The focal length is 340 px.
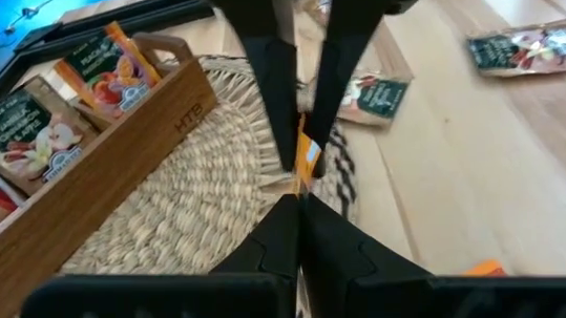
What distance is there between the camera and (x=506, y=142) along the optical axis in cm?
21.9

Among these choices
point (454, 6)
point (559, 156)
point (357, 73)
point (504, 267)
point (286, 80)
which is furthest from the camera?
point (454, 6)

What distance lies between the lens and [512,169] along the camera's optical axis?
20.6cm

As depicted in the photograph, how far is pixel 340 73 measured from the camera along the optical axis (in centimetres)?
11.7

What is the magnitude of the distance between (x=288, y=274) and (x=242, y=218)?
164 mm

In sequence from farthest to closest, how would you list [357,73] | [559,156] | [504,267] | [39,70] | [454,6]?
[39,70] → [454,6] → [357,73] → [559,156] → [504,267]

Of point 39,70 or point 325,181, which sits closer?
point 325,181

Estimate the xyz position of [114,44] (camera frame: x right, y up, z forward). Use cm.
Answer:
(-14.4, 9.8, 28.2)

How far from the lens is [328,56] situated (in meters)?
0.115

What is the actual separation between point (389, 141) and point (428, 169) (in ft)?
0.112

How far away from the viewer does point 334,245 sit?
7.2 centimetres

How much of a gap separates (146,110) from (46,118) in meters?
0.078

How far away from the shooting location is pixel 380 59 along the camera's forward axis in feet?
0.990

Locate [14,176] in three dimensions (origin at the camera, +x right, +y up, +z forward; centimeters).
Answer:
(-19.4, -1.3, 23.5)

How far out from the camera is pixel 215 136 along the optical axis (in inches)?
10.89

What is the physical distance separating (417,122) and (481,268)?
0.108 metres

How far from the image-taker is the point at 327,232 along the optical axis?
0.077 meters

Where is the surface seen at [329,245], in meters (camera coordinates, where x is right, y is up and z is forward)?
(0.010, -0.018, 0.072)

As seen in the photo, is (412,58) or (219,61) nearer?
(412,58)

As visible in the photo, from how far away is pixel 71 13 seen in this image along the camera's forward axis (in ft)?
1.942

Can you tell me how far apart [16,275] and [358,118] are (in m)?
0.251

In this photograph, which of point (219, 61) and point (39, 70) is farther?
point (39, 70)

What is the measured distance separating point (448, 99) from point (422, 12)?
0.130 meters
